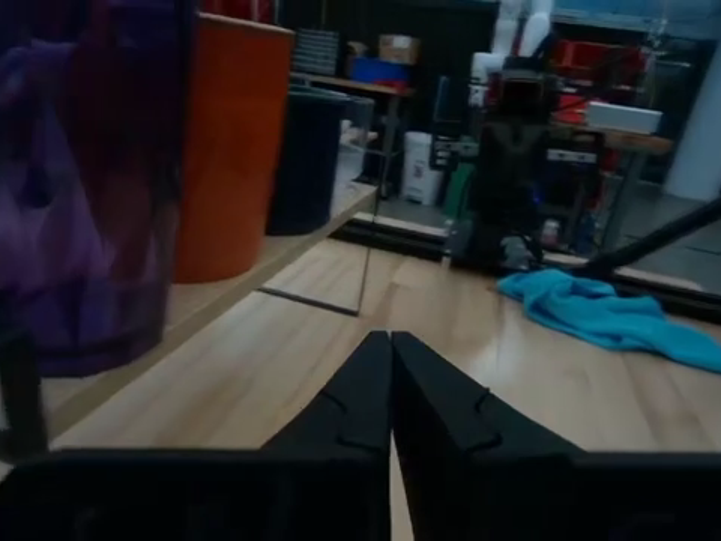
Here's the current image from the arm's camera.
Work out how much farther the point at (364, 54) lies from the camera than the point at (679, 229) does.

approximately 3.85 m

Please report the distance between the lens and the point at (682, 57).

approximately 4.90 m

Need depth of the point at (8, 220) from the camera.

approximately 0.14 m

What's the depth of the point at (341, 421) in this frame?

approximately 0.07 m

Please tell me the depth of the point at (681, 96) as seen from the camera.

approximately 4.98 m

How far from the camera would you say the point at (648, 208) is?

approximately 5.13 m

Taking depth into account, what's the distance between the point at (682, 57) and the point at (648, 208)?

approximately 1.51 m

